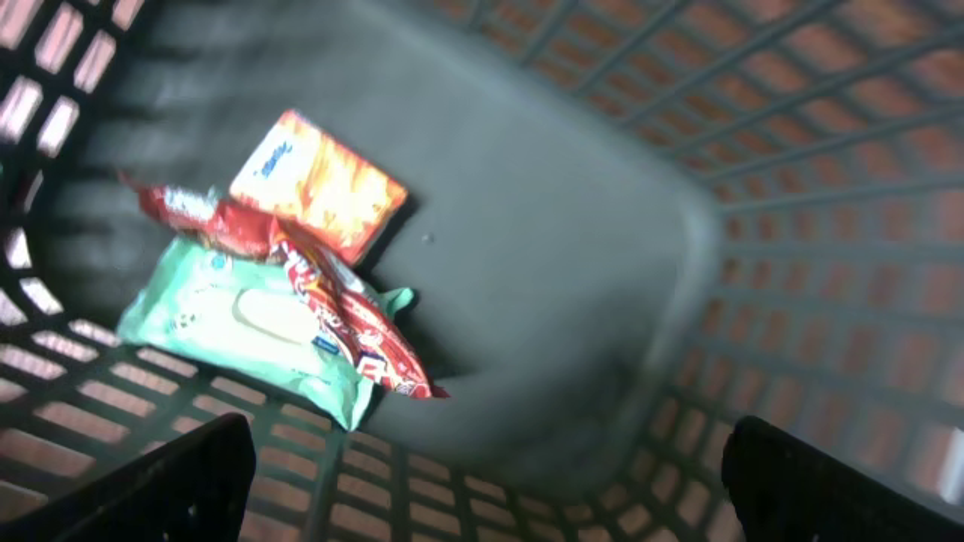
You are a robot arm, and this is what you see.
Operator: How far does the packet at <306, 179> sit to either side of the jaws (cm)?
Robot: 9.1 left
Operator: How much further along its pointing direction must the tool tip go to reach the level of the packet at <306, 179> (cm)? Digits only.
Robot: 17.5
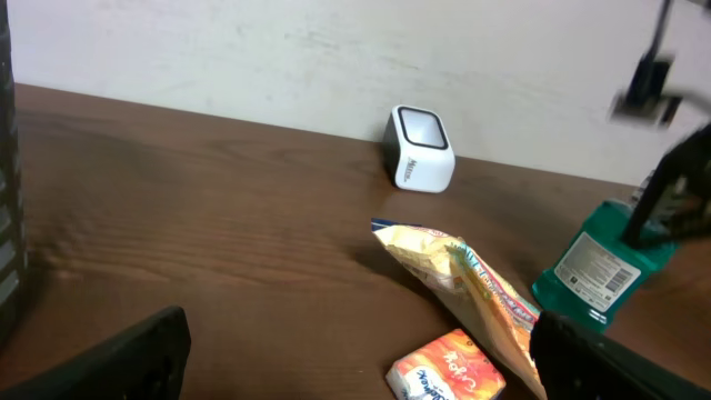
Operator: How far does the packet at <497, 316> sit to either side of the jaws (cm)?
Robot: 10.6 right
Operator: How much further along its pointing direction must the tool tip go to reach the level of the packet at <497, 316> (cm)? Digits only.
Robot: 13.5
